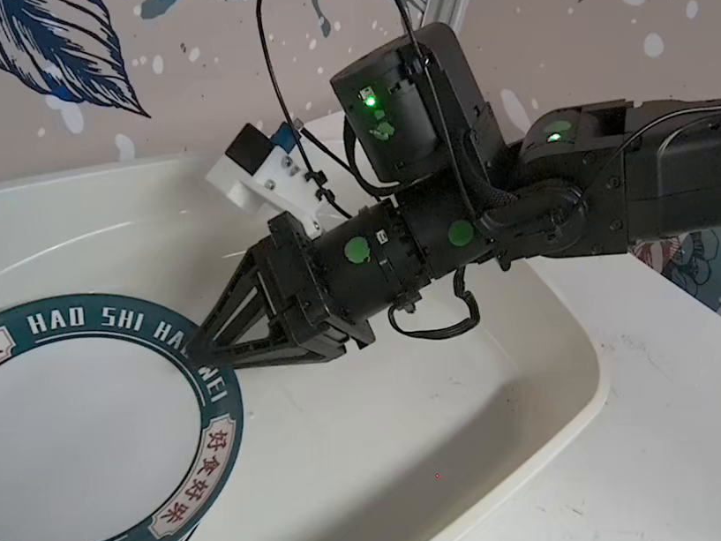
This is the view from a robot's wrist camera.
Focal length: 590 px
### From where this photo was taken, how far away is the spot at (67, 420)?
The camera sees the spot at (67, 420) at a depth of 0.379m.

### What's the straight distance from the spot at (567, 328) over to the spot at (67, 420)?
The 3D distance between the spot at (567, 328) and the spot at (67, 420) comes to 0.349m.

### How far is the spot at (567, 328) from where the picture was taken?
The distance between the camera and the spot at (567, 328) comes out to 0.456m.

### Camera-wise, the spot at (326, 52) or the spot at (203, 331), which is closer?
Of the two, the spot at (326, 52) and the spot at (203, 331), the one nearest the camera is the spot at (203, 331).

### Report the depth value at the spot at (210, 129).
Judging by eye, the spot at (210, 129) is 0.659m from the camera.

